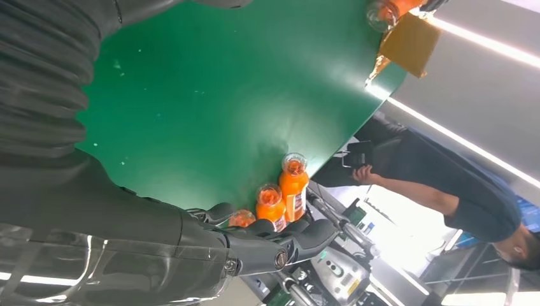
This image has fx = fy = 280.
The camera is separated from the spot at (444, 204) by 1.10 meters.
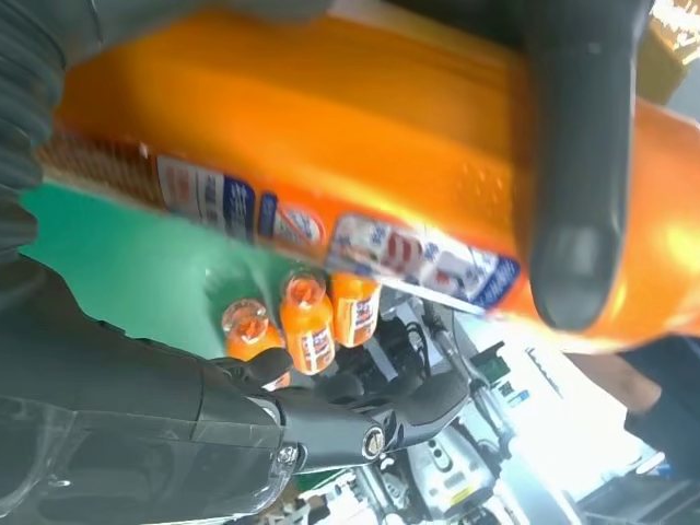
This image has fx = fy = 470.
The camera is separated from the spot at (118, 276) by 0.47 meters.
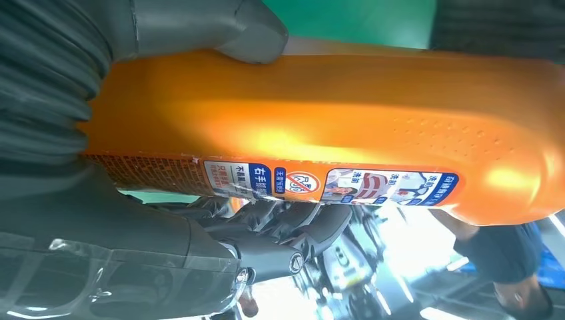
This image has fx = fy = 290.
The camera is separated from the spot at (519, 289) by 1.16 meters.
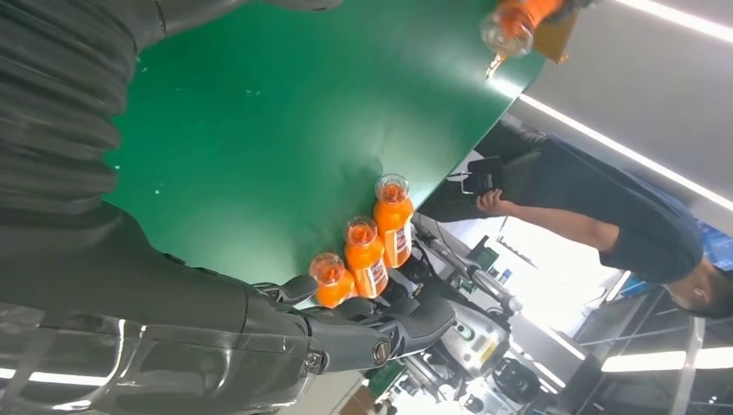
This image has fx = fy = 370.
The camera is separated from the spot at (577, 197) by 1.23 meters.
